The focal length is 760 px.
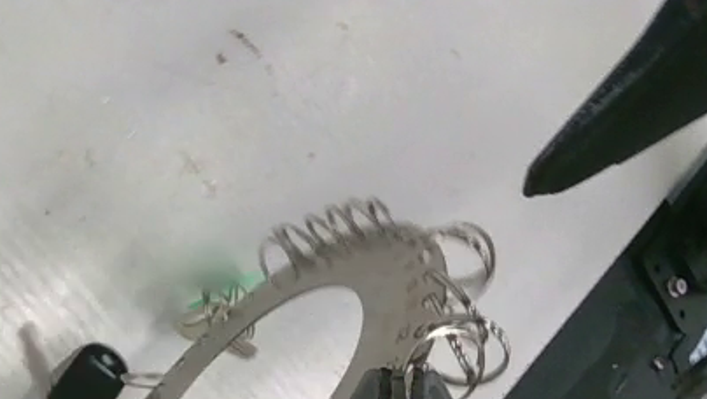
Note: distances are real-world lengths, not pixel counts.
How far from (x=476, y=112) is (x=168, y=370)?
0.23m

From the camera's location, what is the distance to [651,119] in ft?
0.64

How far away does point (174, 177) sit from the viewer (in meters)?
0.35

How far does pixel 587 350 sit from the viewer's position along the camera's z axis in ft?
1.51

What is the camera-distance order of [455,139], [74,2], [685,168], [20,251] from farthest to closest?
[685,168], [455,139], [74,2], [20,251]

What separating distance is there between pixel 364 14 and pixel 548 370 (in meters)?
0.23

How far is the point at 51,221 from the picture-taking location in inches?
12.59

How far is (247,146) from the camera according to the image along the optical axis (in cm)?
37.0

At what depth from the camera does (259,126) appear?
14.79 inches

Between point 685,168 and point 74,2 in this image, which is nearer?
point 74,2

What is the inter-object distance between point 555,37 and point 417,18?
108 millimetres

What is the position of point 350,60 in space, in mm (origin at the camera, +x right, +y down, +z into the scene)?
(-1, -72, 409)

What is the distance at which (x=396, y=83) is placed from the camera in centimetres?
42.2

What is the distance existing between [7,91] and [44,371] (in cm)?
11.3

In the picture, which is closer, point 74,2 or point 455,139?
point 74,2

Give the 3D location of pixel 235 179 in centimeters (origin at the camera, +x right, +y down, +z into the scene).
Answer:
(-5.5, -0.9, 36.4)

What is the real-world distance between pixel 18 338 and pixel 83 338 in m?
0.02

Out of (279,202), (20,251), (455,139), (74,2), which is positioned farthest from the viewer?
(455,139)

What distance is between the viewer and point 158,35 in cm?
35.9

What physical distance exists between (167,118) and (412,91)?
137mm

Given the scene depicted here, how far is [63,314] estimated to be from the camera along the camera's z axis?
1.033 feet

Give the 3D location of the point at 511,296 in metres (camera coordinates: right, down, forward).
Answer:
(0.092, 0.056, 0.437)
